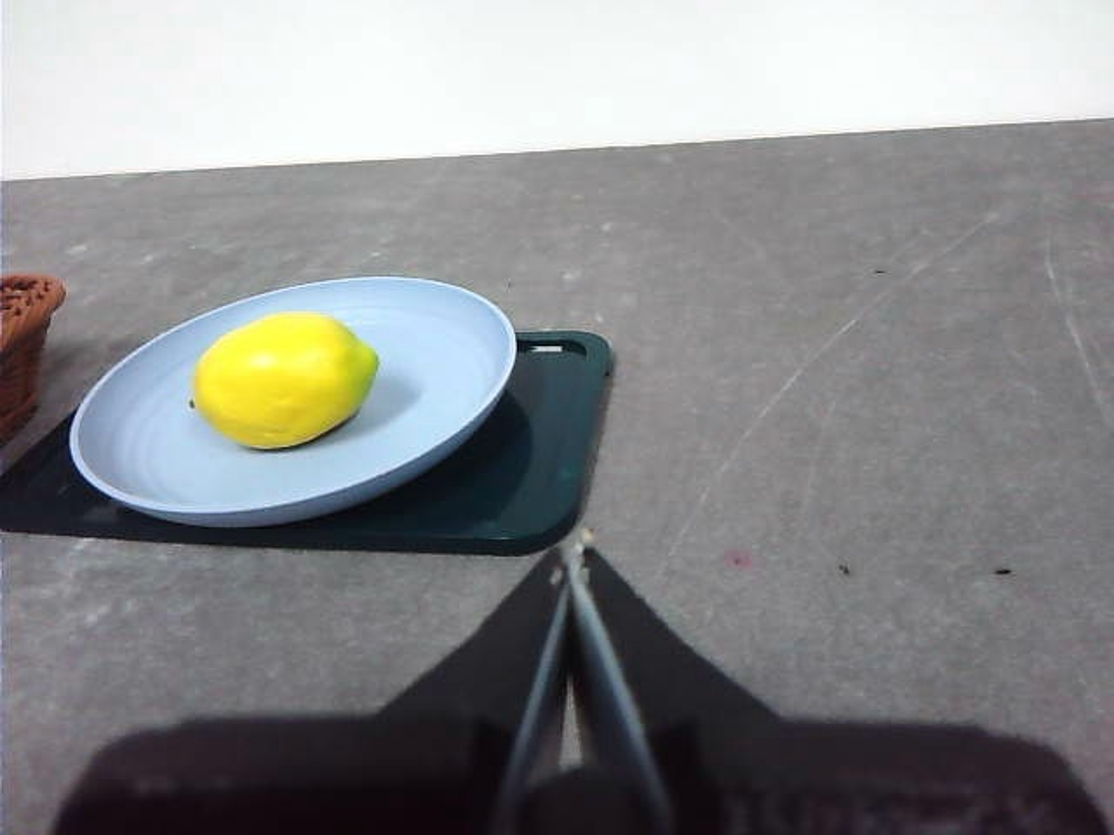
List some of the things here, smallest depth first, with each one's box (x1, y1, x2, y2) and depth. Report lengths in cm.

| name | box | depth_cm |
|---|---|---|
| black tray | [0, 331, 611, 555] | 32.5 |
| yellow lemon | [193, 311, 379, 449] | 32.7 |
| brown wicker basket | [0, 275, 64, 445] | 38.9 |
| light blue plate | [70, 277, 515, 527] | 39.8 |

